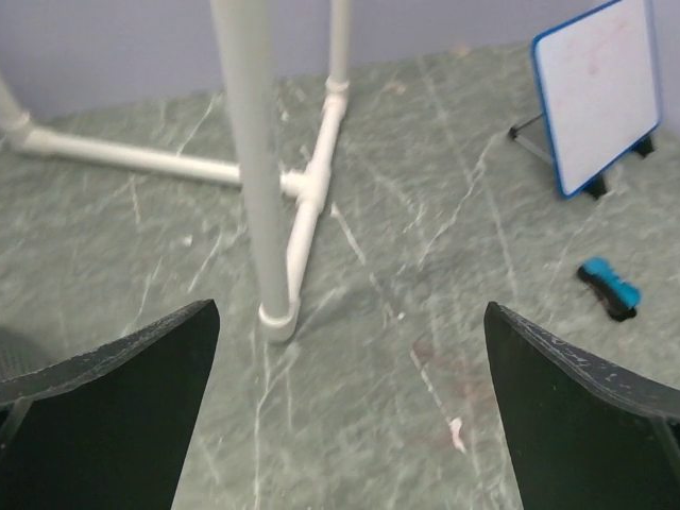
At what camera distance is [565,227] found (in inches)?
23.32

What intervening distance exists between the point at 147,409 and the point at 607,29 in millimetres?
729

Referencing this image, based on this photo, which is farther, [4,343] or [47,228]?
[47,228]

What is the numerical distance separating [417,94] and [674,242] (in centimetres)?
43.7

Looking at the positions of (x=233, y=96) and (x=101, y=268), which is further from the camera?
(x=101, y=268)

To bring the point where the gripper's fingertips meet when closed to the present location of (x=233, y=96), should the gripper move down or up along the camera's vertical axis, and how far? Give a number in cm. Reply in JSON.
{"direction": "up", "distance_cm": 10.1}

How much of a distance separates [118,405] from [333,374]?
1.245ft

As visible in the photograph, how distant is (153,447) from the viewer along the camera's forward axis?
0.11 metres

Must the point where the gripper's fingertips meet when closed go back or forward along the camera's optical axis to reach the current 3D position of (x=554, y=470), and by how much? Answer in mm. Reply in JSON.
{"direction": "back", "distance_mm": 59}

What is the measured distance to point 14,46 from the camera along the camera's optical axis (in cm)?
56.9

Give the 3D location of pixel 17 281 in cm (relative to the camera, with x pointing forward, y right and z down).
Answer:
(50.1, -33.7, 2.7)

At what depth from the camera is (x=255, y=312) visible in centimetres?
49.4

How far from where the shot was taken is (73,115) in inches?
25.89

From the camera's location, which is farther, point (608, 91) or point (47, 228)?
point (608, 91)

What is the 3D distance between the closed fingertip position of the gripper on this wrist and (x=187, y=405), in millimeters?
55

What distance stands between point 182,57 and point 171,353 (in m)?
0.65

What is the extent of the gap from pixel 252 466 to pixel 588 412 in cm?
38.6

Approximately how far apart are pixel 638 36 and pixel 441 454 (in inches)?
25.81

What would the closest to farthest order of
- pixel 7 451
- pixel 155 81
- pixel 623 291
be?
pixel 7 451 < pixel 623 291 < pixel 155 81

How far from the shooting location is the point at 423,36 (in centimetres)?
78.1

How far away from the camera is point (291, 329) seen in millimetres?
460

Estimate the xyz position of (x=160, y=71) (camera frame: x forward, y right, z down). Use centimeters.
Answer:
(66.3, -25.1, -25.8)

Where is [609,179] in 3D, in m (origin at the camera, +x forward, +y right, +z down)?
(0.655, 0.401, -0.113)

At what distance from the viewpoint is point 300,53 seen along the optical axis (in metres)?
0.72

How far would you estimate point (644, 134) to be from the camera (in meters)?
0.69

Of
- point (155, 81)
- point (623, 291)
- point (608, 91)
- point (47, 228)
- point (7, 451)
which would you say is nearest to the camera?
point (7, 451)

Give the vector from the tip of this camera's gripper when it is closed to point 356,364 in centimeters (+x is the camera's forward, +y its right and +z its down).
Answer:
(31.7, 1.3, 9.4)
